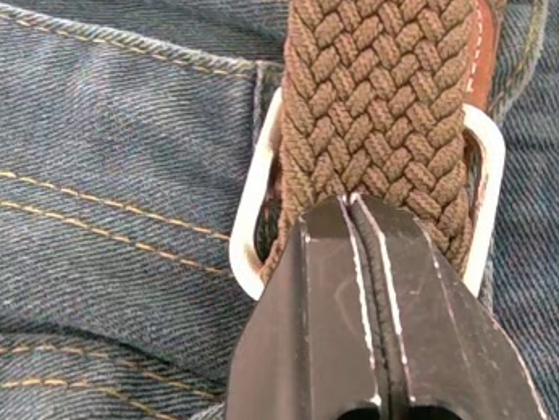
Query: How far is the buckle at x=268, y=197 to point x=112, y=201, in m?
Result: 0.028 m.
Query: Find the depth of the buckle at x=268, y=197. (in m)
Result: 0.106 m.
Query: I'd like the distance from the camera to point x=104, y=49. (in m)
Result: 0.124 m.
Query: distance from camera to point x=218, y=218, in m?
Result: 0.109 m.
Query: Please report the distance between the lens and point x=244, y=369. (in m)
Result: 0.064 m.
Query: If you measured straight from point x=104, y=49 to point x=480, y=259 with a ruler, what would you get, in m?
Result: 0.081 m.
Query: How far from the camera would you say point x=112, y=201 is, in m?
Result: 0.111 m.
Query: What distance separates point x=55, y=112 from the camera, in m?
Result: 0.119 m.
